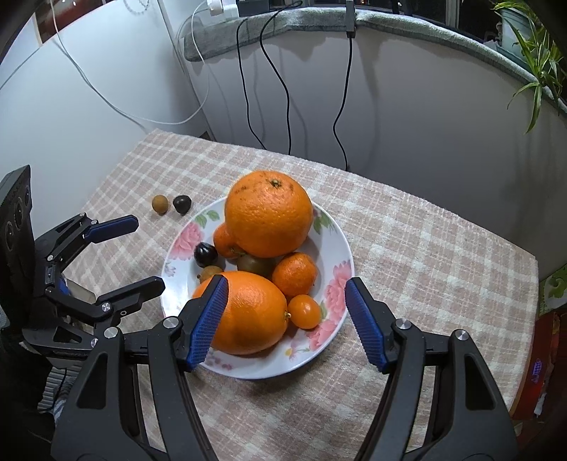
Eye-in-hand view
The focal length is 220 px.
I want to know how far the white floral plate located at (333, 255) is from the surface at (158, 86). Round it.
About 57 cm.
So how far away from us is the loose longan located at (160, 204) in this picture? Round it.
About 27 cm.
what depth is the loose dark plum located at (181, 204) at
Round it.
About 26 cm.
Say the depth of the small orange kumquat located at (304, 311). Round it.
About 15 cm.
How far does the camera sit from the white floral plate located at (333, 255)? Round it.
About 18 cm.
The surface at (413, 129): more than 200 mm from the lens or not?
Yes.
